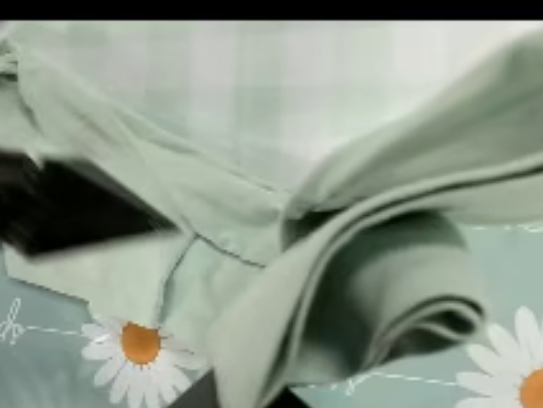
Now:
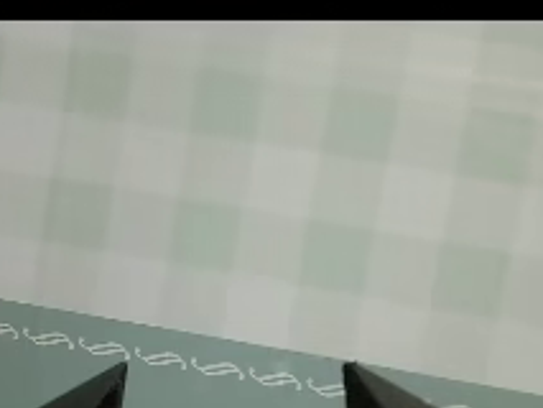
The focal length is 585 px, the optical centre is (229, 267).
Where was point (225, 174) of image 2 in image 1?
[368, 53]
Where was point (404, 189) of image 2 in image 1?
out of view
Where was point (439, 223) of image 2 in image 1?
out of view
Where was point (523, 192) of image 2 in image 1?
out of view
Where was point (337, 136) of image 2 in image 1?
out of view
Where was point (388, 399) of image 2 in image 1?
on the gripper
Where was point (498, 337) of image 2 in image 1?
out of view
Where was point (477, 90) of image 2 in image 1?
out of view
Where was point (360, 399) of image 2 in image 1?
on the gripper
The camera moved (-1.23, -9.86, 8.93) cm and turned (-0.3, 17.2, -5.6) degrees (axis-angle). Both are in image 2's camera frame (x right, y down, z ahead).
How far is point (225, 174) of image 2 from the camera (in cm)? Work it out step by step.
Match in image 1: (368, 53)
Lens distortion: small
Corrected for the turn = (368, 53) rotated by (0.3, -17.2, 5.6) degrees = (210, 62)
Disparity in y = 62 − 174 = -112 px
Pixels from centre = 62 − 267 = -205 px
Depth = (focal length × move down − pixels from centre × move ahead) / disparity = (585 × (-9.86) − (-205) × 8.93) / (-112) = (-5768.1 − (-1830.65)) / (-112) = -3937.45 / (-112) = 35.2 cm
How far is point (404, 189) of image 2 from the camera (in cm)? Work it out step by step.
Match in image 1: out of view, so can't triangulate
Depth by eye ≈ 34.4 cm
